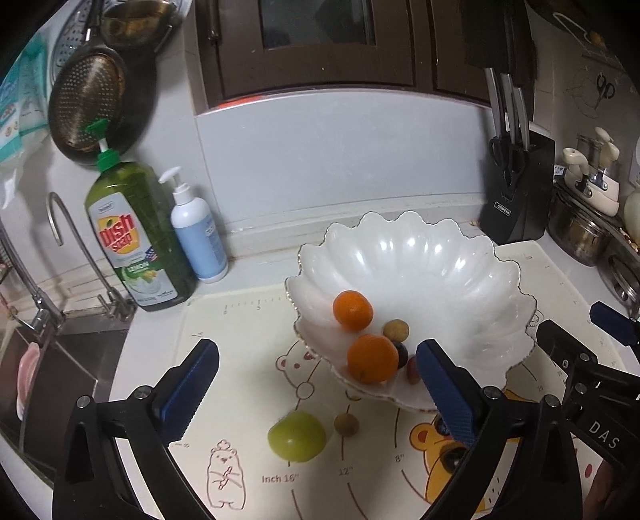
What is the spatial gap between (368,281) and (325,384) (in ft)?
0.50

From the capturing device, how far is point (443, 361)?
8.4 centimetres

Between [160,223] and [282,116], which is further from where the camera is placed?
[282,116]

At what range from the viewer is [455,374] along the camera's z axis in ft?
0.25

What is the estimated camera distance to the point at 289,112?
293 mm

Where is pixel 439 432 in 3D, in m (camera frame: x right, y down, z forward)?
(0.115, 0.151, 0.173)

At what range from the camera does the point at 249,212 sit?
0.38m

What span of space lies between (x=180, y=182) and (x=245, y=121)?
0.12 meters

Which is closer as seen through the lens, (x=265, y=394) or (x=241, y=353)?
(x=265, y=394)

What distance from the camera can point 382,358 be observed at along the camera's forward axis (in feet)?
0.64

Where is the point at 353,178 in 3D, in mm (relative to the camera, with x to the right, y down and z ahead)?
(60, -151, 377)

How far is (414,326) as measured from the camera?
0.893 feet

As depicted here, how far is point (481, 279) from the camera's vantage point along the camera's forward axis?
11.04 inches

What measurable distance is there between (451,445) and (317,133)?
1.373 feet

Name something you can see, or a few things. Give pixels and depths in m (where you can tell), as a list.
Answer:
- reddish grape [412,368]
- small brown fruit [346,424]: 0.184 m
- green fruit [297,436]: 0.158 m
- small tan fruit [396,330]: 0.244 m
- white bowl [472,320]: 0.260 m
- mat [224,320]: 0.311 m

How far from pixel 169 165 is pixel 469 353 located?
476 mm

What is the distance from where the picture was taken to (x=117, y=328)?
0.33 m

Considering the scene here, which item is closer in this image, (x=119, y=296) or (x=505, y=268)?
(x=505, y=268)
